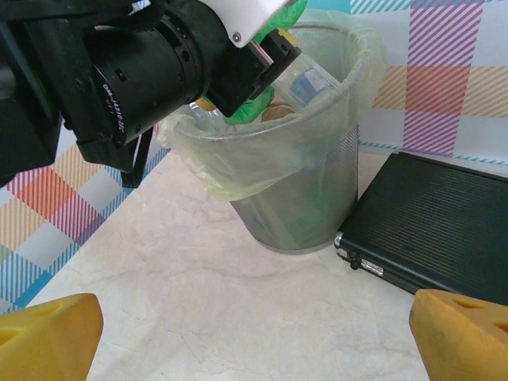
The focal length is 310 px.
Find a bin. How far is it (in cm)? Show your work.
Position in the image: (305, 199)
Endpoints: (224, 199), (384, 73)
Apparent size = sqrt((384 - 224)^2 + (199 - 73)^2) = 204 px
Actual size ≈ 25.7 cm
Distance = focal length * actual size / apparent size = 310 * 25.7 / 204 = 39.1 cm
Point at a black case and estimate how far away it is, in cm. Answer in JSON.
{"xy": [444, 223], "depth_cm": 41.9}
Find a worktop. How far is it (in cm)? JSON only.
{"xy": [199, 294], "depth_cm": 53.9}
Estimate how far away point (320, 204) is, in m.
0.438
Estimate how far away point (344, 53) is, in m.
0.417
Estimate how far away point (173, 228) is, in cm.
66.3
